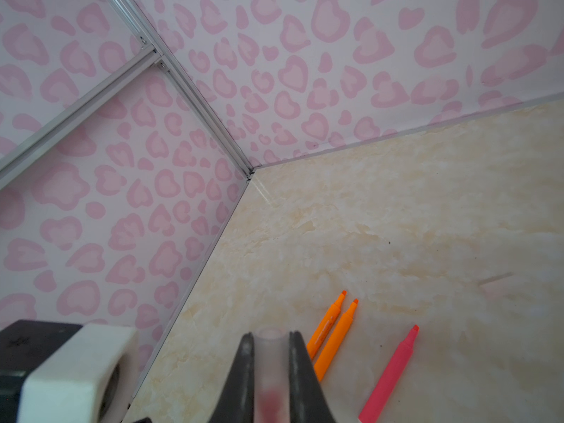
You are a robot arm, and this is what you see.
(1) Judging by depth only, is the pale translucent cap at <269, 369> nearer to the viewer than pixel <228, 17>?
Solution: yes
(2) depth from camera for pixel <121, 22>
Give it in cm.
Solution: about 53.7 centimetres
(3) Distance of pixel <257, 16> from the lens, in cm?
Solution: about 48.0 centimetres
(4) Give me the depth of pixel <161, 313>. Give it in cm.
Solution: about 58.7 centimetres
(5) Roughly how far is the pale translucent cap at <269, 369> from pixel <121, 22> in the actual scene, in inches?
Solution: about 29.6 inches
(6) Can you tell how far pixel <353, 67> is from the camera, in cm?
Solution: about 48.9 centimetres
